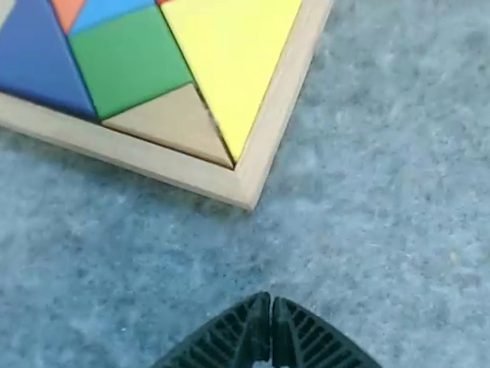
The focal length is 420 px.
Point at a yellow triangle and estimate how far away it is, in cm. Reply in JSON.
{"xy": [231, 40], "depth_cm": 15.6}
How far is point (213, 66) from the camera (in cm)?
15.3
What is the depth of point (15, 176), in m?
0.153
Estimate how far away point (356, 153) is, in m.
0.156
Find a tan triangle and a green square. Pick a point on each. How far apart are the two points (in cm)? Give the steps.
Tan triangle: pixel (175, 121), depth: about 14.9 cm
Green square: pixel (130, 60), depth: about 15.3 cm
Gap in the image plane: about 2.8 cm
Depth gap = 15.3 - 14.9 = 0.4 cm
Straight-line distance = sqrt(gap in the image plane^2 + depth gap^2) = sqrt(2.8^2 + 0.4^2) = 2.8 cm
